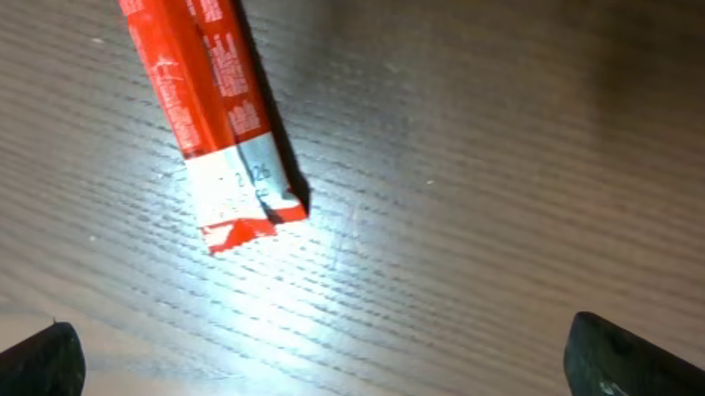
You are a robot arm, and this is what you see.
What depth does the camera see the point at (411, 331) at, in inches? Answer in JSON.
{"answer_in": 6.5}
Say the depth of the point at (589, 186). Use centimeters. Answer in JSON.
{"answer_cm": 14.0}
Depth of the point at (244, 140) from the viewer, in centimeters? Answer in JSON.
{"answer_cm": 13.0}
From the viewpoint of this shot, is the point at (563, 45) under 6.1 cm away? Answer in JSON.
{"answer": false}
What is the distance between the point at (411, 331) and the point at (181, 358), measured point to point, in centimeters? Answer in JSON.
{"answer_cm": 8.8}
